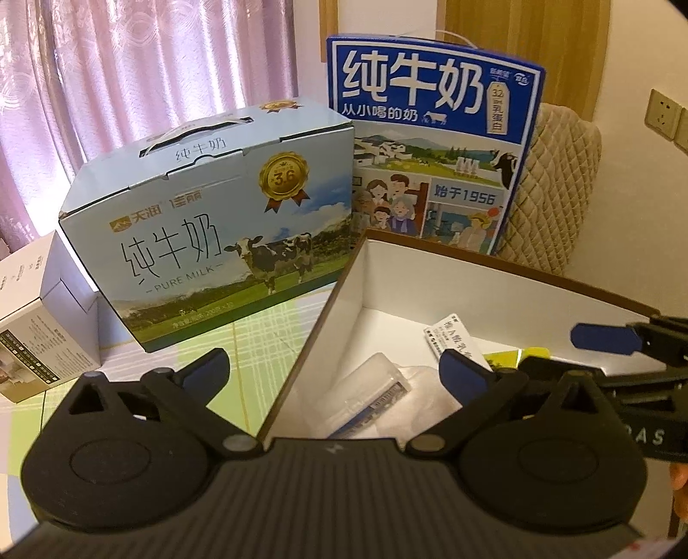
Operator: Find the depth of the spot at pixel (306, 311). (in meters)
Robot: 0.378 meters
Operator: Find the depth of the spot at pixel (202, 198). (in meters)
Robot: 0.248 meters
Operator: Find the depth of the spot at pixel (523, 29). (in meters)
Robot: 0.331 meters
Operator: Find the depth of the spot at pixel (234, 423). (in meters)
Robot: 0.281 meters
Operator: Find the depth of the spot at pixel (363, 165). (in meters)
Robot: 0.357 meters
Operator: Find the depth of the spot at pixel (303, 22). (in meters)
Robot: 0.753 meters
